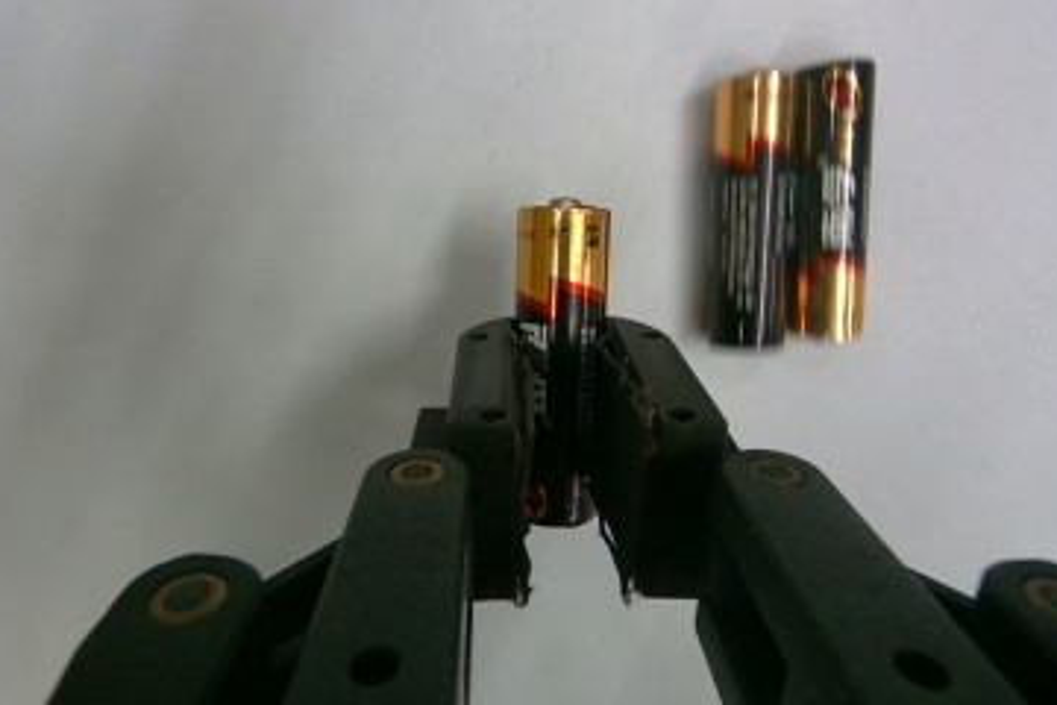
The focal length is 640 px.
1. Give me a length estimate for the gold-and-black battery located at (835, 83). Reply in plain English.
Tip to tip, the gold-and-black battery located at (835, 83) measures about 50mm.
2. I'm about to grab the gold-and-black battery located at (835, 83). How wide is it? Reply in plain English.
A grasp on the gold-and-black battery located at (835, 83) requires a jaw opening of about 13mm.
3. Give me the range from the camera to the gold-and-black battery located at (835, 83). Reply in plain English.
The camera is separated from the gold-and-black battery located at (835, 83) by 114mm.
